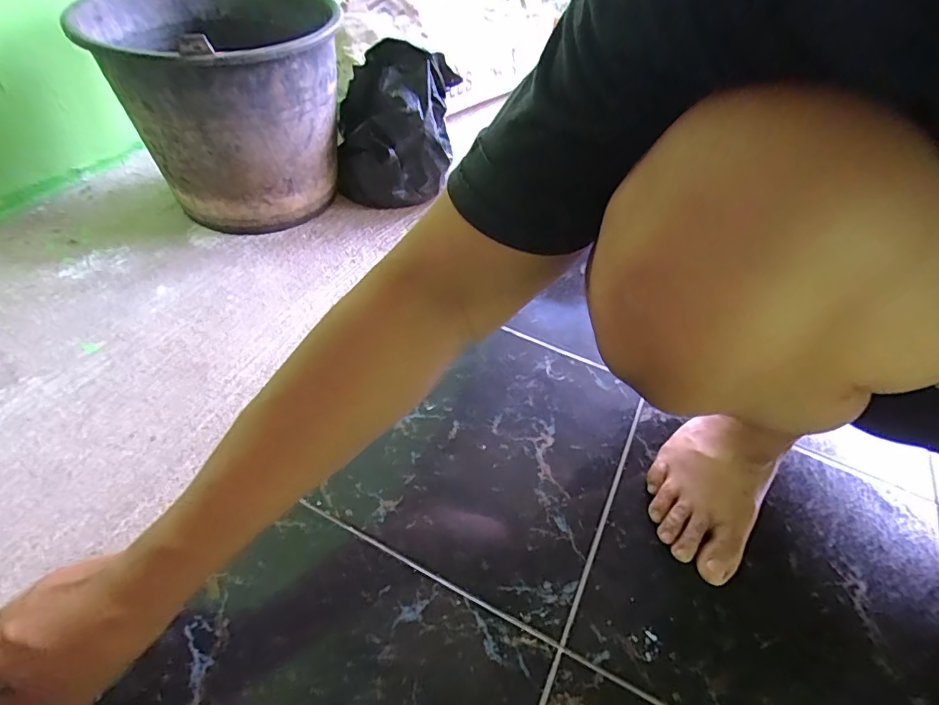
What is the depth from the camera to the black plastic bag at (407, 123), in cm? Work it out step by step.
Edges: (399, 39), (399, 208)
True size parallel to the image plane ≈ 25.1 cm
Apparent size = 208 - 39 = 169 px
Focal length ≈ 490 px
Distance = focal length · true size / apparent size = 490 · 25.1 / 169 = 72.8 cm
